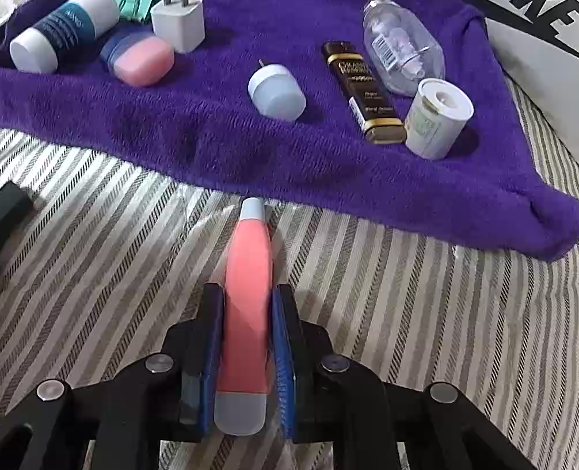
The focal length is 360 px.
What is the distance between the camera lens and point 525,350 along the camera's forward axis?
0.423 ft

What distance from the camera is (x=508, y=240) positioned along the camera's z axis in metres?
0.130

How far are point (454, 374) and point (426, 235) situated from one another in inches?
2.39

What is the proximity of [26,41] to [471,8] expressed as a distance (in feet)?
1.014

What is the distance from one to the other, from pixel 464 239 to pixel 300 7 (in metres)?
0.207

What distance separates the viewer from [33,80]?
0.406 feet

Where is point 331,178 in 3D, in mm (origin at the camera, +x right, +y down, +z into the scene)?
(16, -21, 130)

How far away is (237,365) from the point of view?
4.19 inches

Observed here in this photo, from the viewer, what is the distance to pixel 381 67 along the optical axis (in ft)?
0.599

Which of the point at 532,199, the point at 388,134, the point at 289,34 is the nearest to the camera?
the point at 532,199

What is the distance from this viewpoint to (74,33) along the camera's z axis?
0.161 metres

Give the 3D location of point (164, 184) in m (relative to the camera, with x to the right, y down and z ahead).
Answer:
(-0.054, -0.022, 0.147)

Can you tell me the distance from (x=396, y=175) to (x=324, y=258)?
0.043 m

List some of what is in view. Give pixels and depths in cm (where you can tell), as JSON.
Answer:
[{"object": "towel", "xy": [182, 136], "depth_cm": 12.9}, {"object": "clear bottle", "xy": [402, 44]}, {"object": "small white plug", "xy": [275, 91], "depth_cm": 15.0}, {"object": "black-and-gold bar", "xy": [364, 91], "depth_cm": 17.2}, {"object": "blue-and-white bottle", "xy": [65, 30], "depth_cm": 15.5}, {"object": "white charger", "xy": [179, 22], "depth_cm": 16.9}]

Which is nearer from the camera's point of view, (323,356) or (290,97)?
(323,356)

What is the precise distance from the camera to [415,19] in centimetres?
17.2

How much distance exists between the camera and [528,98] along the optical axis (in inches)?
8.95

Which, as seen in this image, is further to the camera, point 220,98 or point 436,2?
point 436,2
